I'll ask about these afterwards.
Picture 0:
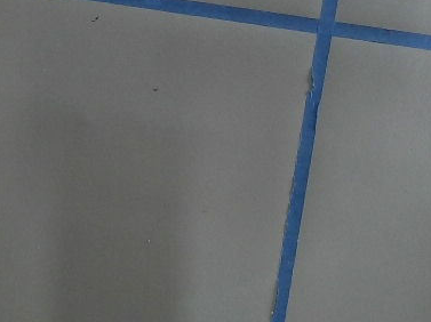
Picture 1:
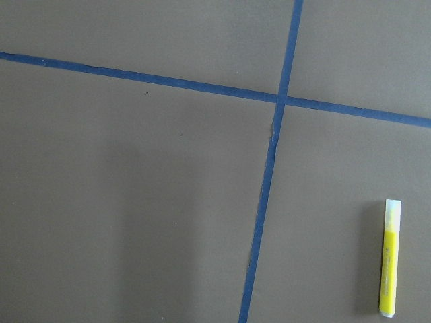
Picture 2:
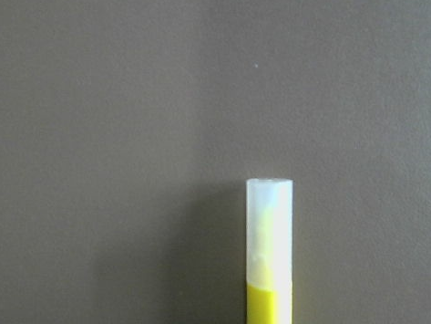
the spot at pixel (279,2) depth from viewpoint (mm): 150
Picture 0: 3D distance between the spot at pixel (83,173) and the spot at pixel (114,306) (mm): 97
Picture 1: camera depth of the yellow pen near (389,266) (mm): 357
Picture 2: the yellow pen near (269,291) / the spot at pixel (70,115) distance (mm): 90
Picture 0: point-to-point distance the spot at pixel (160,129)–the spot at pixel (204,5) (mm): 92
